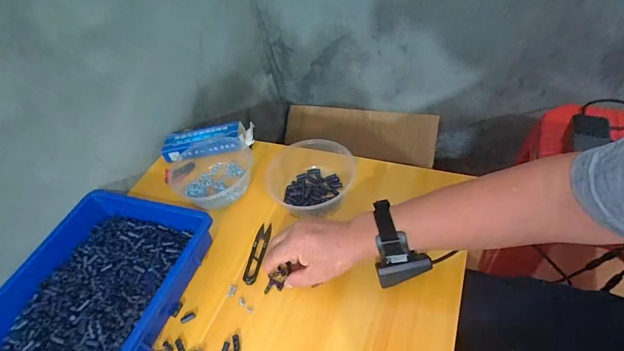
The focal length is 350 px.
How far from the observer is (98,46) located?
563mm

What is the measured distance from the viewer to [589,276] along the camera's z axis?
2.041 ft

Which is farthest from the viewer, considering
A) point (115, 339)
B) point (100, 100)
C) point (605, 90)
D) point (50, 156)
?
point (605, 90)

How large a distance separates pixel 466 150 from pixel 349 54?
0.427 meters

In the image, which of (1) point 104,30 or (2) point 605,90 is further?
(2) point 605,90

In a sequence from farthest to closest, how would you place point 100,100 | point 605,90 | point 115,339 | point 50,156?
point 605,90 > point 100,100 > point 50,156 > point 115,339

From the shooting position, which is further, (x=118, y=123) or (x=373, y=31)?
(x=373, y=31)

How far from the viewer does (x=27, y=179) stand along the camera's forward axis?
1.653ft

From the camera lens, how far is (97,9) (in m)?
0.543

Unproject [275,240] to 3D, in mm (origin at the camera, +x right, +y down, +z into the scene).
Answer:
(-49, 88, 476)

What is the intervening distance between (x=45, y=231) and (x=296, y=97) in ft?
2.307

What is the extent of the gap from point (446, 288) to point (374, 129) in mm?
640

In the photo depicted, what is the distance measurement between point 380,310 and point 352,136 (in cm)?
67.9

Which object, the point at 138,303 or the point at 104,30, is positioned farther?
the point at 104,30

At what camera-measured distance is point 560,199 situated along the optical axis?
0.333m

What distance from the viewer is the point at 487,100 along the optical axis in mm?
890

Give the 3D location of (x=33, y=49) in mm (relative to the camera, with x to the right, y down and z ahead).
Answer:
(-379, -172, 481)

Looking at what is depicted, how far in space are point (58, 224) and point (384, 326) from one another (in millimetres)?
513

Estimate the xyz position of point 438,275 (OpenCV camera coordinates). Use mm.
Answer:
(176, 140, 493)

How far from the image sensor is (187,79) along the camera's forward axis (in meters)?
0.776

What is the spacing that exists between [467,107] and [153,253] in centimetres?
80.8

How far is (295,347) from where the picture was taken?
1.444 feet

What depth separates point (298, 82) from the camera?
1.009m
